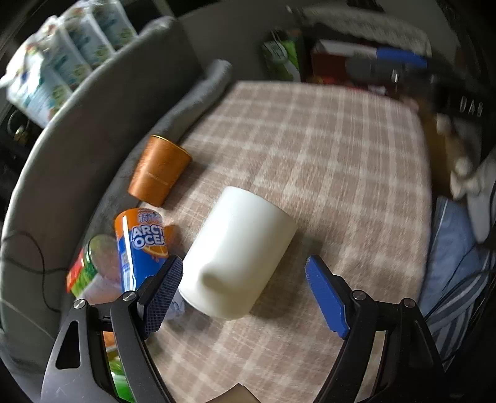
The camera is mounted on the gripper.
If the only one of the orange cup at (162, 162) and the plain white cup at (238, 248) left unmoved is the one nearest the lens, is the orange cup at (162, 162) left unmoved?
Answer: no
Counting pixel rows from the top of the image, which of the plain white cup at (238, 248) or the orange cup at (162, 162) has the higher row index?
Answer: the plain white cup
After img = np.flipud(img), which side of the orange cup at (162, 162) is the plain white cup at (238, 248) on, left or right?
Answer: right
From the camera's angle, does the orange cup at (162, 162) head right if it's pushed at the plain white cup at (238, 248)?
Answer: yes
